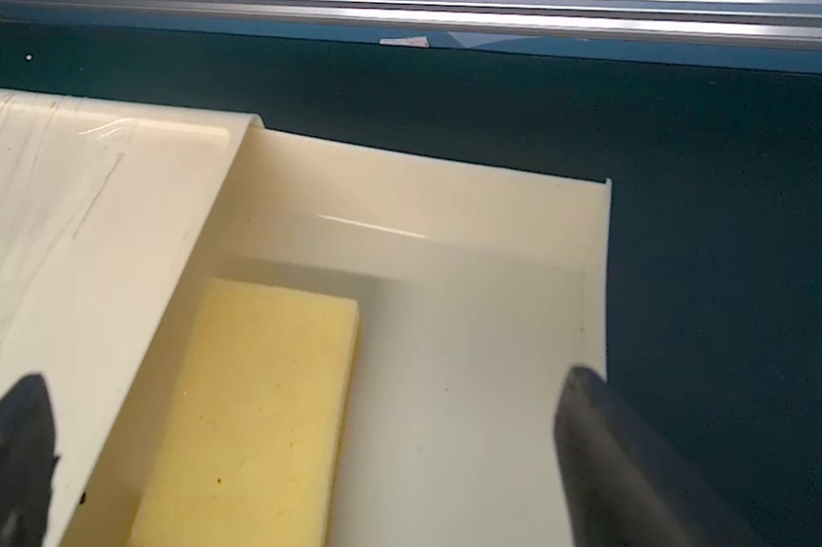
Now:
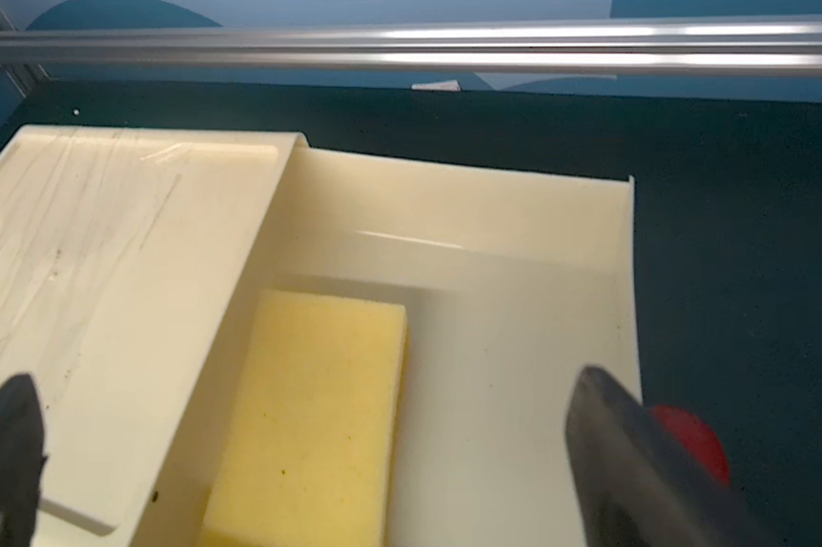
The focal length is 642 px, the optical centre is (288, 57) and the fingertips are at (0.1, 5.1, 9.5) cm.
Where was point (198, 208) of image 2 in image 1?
[140, 193]
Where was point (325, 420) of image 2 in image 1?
[266, 424]
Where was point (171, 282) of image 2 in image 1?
[108, 274]
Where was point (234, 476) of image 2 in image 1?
[166, 484]
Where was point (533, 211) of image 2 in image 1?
[502, 205]
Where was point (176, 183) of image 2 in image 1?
[118, 163]
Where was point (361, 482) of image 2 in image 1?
[301, 494]
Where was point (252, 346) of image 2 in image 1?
[193, 340]
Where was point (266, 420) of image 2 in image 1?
[204, 423]
